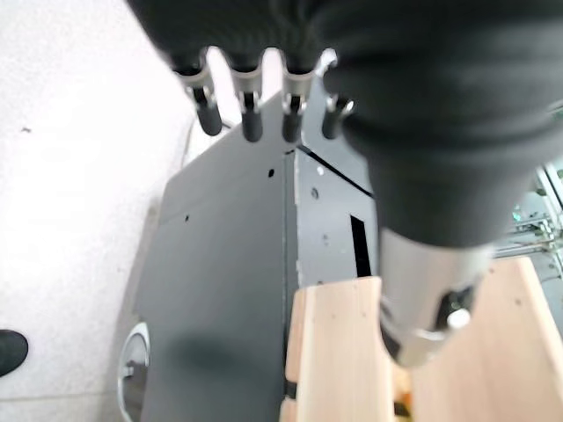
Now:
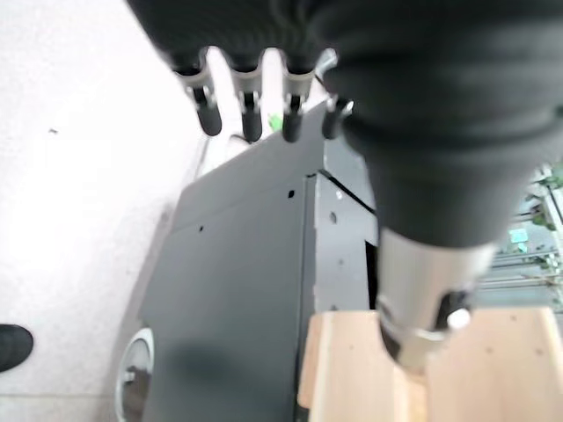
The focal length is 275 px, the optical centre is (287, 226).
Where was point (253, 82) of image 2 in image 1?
on the gripper
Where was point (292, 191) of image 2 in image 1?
[272, 170]
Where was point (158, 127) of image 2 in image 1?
[137, 120]
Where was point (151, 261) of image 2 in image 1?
[142, 257]
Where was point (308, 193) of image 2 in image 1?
[287, 171]
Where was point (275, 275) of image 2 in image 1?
[260, 256]
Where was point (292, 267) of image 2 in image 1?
[275, 246]
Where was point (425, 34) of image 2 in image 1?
on the gripper
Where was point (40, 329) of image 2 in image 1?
[34, 332]
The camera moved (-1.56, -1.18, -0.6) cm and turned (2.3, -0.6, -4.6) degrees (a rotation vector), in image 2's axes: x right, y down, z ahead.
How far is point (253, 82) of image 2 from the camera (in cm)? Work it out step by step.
Match in image 1: it moves with the camera, so can't triangulate
Estimated depth ≈ 13.2 cm
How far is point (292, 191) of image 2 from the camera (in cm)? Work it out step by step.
Match in image 1: (272, 170)
Lens distortion: small
With the camera's turn undone = (272, 170) rotated by (-2.3, 0.6, 4.6) degrees = (279, 181)
Shift in x = 279 − 292 = -13 px
Pixels from centre = 279 − 287 = -8 px
Depth = (focal length × move right − pixels from centre × move ahead) / shift = (275 × (-1.56) − (-8) × (-0.6)) / (-13) = (-429 − 4.8) / (-13) = -433.8 / (-13) = 33.4 cm
